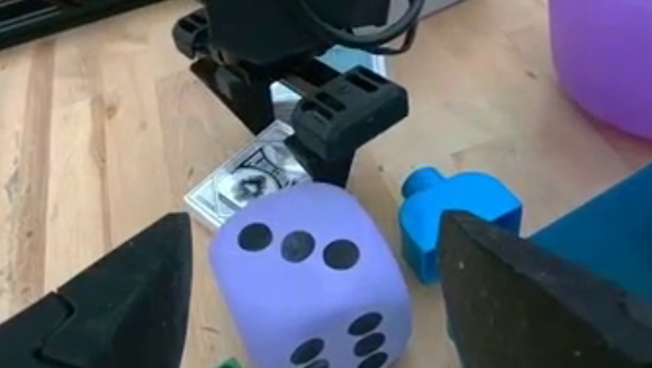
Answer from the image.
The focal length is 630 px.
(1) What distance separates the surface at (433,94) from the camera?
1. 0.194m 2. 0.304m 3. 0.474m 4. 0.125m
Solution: 3
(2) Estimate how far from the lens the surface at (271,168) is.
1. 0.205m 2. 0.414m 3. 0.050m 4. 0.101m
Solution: 2
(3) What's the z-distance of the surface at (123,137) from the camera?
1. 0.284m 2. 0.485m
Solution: 2
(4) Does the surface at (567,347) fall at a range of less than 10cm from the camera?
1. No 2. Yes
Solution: 2
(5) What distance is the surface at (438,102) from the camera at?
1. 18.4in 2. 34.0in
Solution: 1
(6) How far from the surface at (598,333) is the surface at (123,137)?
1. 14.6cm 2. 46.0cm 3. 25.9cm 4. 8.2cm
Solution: 2
